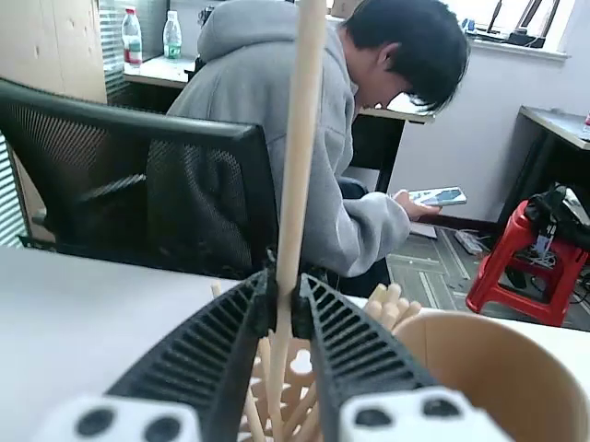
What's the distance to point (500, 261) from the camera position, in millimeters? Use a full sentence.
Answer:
The depth of point (500, 261) is 1671 mm.
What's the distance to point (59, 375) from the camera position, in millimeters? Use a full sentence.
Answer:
The depth of point (59, 375) is 348 mm.
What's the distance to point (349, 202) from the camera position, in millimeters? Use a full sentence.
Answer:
The depth of point (349, 202) is 757 mm.
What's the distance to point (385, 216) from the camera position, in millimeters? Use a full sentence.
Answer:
The depth of point (385, 216) is 765 mm.
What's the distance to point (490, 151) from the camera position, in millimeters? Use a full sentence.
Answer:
The depth of point (490, 151) is 2137 mm.
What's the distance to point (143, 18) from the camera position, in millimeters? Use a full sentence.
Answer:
The depth of point (143, 18) is 1710 mm.
